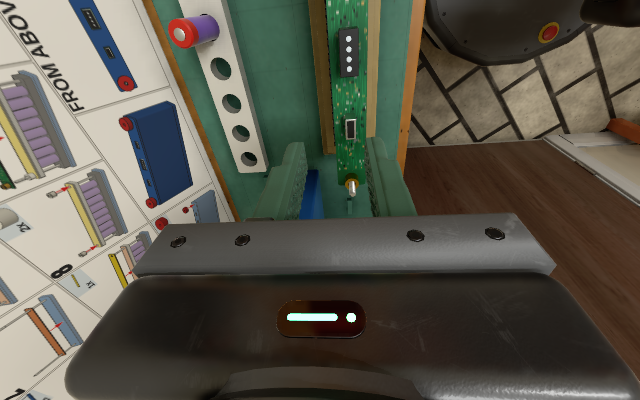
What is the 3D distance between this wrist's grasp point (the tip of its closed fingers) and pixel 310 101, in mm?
134

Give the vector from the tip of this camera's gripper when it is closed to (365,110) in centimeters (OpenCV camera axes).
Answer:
(2.2, -3.2, 1.3)

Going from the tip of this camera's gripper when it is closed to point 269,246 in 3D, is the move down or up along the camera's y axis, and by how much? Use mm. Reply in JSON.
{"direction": "down", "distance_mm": 43}

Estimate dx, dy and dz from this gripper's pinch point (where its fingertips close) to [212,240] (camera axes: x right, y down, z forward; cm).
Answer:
(-4.3, 4.2, -8.4)

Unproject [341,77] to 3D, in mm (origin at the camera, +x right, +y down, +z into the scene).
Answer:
(13, -73, 150)

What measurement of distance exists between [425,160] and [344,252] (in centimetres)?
111.4

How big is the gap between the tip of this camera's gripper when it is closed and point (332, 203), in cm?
19.9

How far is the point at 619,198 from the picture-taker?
78.9 centimetres

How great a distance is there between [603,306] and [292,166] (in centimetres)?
79.3

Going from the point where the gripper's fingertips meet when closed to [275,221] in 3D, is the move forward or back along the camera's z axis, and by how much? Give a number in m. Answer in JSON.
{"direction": "back", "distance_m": 0.080}

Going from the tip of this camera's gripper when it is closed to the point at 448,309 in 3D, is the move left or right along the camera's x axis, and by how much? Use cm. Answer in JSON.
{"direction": "right", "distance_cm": 1.7}

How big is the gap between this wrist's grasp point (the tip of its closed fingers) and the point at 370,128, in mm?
124

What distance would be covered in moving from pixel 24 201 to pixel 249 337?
262 millimetres

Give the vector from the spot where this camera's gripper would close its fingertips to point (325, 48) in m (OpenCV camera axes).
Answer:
(-0.005, -0.105, 0.063)

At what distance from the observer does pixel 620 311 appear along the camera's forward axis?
0.534 metres

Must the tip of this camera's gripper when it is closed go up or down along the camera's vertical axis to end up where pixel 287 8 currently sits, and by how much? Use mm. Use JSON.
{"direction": "up", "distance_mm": 139}

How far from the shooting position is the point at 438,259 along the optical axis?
0.063m

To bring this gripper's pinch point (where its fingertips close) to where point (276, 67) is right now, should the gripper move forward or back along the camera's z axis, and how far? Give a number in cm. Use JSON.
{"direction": "forward", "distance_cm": 9.0}

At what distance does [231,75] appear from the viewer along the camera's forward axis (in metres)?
0.245

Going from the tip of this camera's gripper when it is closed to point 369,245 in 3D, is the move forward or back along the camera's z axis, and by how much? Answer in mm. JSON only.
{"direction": "back", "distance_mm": 92}
